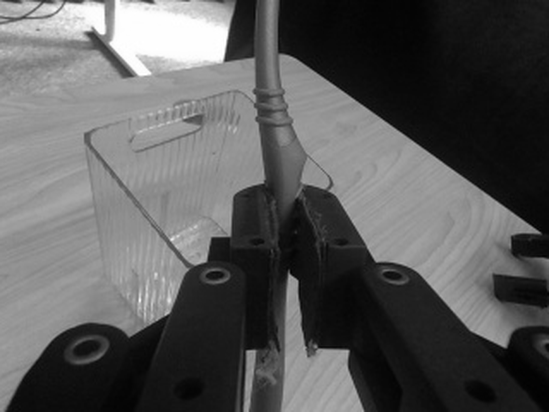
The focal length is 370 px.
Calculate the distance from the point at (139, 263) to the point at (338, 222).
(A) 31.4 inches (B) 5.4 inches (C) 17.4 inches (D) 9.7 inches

B

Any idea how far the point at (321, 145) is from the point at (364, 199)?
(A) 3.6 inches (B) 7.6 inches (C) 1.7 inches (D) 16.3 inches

A

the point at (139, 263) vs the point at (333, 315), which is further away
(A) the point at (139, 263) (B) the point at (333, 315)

A

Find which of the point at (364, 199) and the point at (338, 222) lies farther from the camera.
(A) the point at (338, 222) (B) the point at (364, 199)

B

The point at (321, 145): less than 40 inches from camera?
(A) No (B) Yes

B

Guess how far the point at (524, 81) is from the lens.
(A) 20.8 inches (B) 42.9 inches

B

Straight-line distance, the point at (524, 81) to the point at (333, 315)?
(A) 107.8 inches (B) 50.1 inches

B

